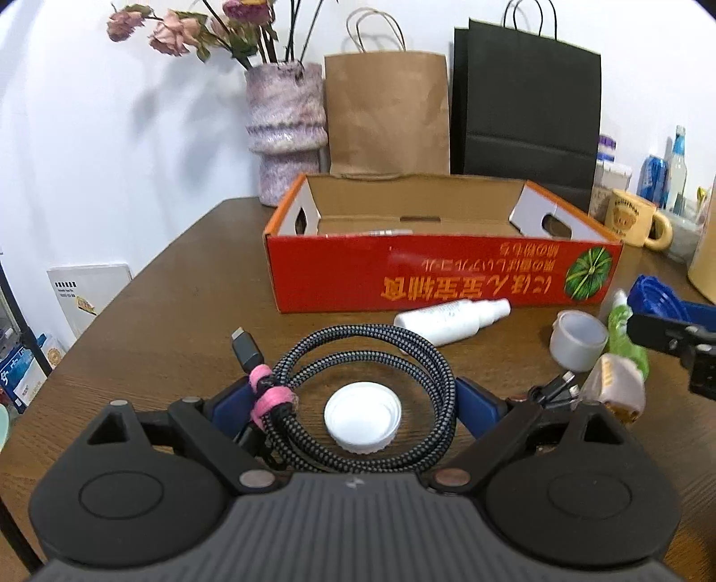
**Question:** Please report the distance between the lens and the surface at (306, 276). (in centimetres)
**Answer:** 25.6 centimetres.

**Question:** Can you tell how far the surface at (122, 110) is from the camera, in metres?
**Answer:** 0.517 metres.

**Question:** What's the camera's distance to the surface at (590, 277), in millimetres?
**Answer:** 260 millimetres.

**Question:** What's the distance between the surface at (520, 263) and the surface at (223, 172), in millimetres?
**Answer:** 583 millimetres.

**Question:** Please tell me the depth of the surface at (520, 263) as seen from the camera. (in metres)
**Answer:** 0.250 metres.

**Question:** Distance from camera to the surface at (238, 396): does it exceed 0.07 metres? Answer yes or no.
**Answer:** Yes.

